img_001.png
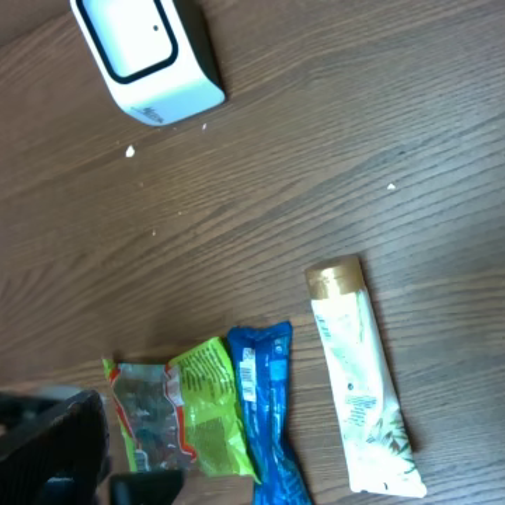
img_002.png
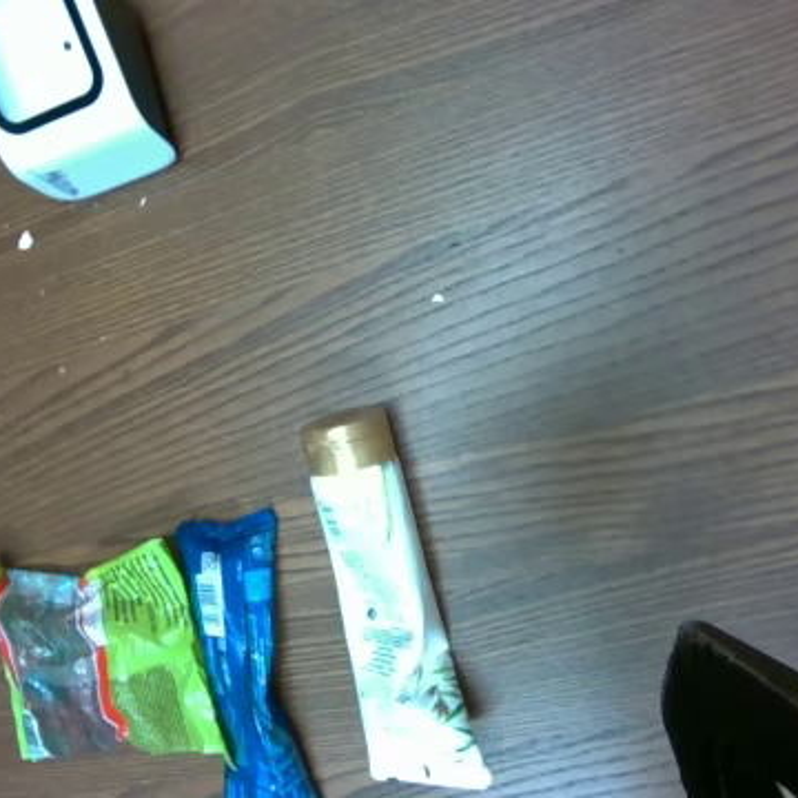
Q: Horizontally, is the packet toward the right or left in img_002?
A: Left
